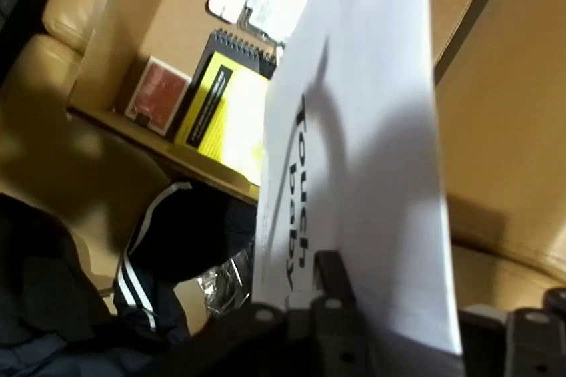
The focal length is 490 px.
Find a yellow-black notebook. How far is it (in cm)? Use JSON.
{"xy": [232, 106], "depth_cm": 70.0}
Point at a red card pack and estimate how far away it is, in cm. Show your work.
Pixel: (157, 96)
Endpoints: (136, 86), (178, 106)
Size in pixels = sqrt((178 - 136)^2 + (106 - 86)^2) = 47 px
True size ≈ 6.7 cm
Distance = focal length * true size / size in pixels = 490 * 6.7 / 47 = 69.9 cm
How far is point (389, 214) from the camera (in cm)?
12.5
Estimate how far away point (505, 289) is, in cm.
38.0
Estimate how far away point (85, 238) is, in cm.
74.0
